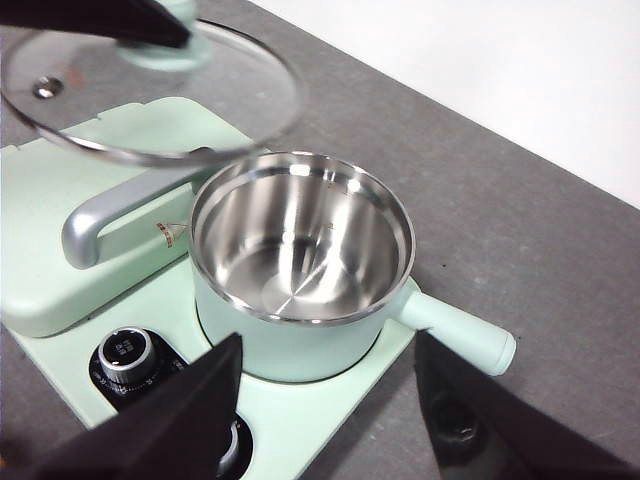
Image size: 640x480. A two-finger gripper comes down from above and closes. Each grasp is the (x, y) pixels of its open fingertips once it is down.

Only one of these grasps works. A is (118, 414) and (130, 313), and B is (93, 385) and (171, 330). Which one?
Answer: A

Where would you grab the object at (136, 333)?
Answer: [[105, 325], [148, 400]]

